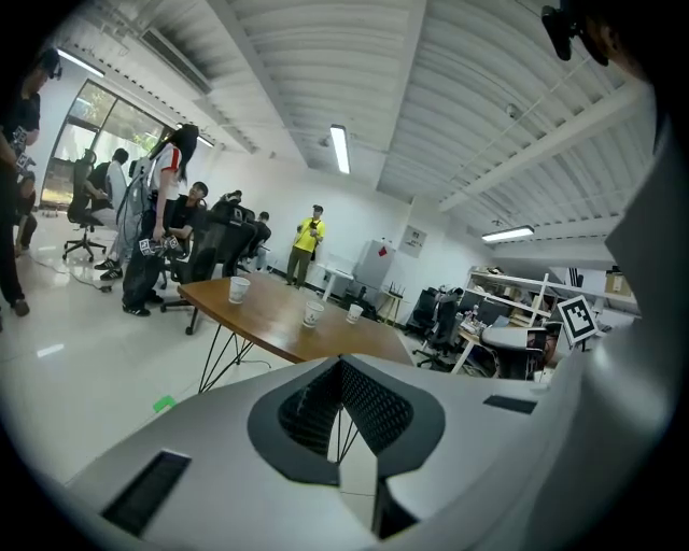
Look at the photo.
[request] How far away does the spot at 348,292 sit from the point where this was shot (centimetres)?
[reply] It's about 280.0 centimetres away.
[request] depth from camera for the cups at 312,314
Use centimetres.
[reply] Somewhere near 62.8 centimetres.
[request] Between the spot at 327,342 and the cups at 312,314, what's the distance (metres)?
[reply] Roughly 0.124 metres in a straight line.
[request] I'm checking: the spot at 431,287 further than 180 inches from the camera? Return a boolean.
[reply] False
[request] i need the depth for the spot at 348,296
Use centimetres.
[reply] Approximately 269.5 centimetres.
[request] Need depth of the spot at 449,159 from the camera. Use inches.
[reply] The depth is 72.7 inches.
